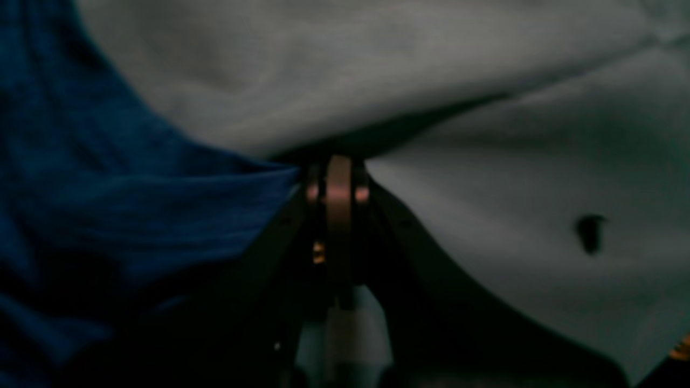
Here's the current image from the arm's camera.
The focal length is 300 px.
Input: What is the depth value of the point at [319, 51]? Roughly is fine. Don't use digits.
Output: ten centimetres
Input: Where along the depth axis is the point at [421, 148], counting from the camera? Roughly is fine. Don't use digits.
Output: eleven centimetres
Input: The point at [459, 197]: less than 7 centimetres from camera?
Output: no
Input: what's the real distance the point at [421, 148] to the point at [128, 30]
Roughly is fine. Don't use digits.
Output: eleven centimetres
Input: The point at [319, 51] and the point at [313, 128]: distance? Roughly is fine. Don't use digits.
Output: three centimetres
